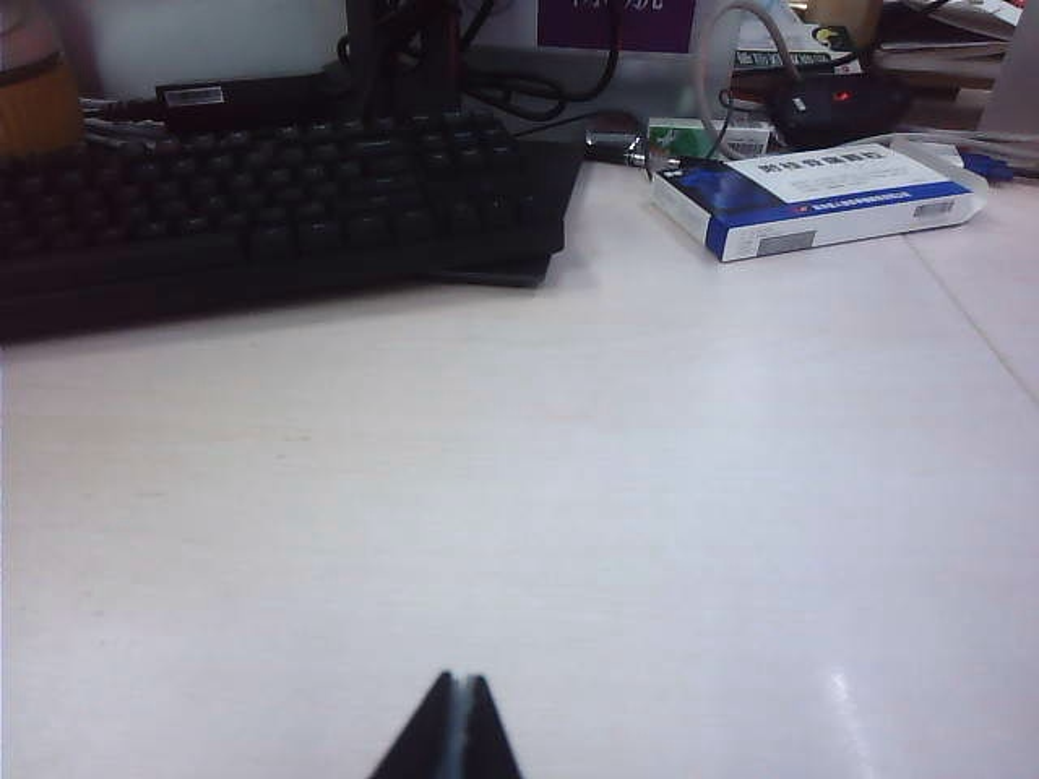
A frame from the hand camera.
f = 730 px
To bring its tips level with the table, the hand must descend 5 in.
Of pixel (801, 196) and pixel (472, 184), pixel (801, 196) is lower.
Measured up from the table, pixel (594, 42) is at 3 in.
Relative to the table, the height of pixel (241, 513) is 0 in.
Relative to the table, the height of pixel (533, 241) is 1 in.
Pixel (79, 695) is 0 in above the table.
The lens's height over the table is 8 in.
